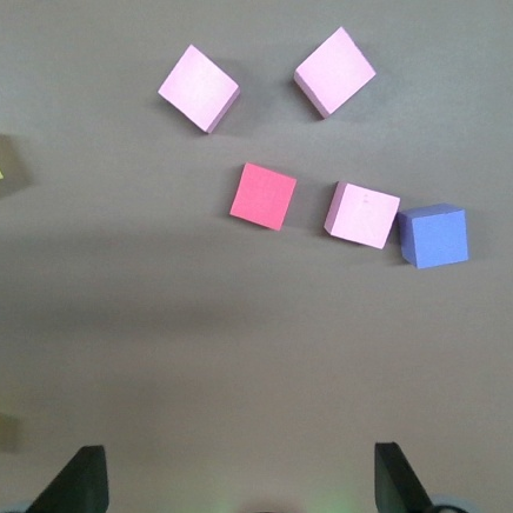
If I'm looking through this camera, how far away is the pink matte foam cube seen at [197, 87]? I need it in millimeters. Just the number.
473
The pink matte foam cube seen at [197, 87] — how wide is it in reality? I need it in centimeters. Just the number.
7
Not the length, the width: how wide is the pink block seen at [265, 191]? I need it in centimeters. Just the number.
6
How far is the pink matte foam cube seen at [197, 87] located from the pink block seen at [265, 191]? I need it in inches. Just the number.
5
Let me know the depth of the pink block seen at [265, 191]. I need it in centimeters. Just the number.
50
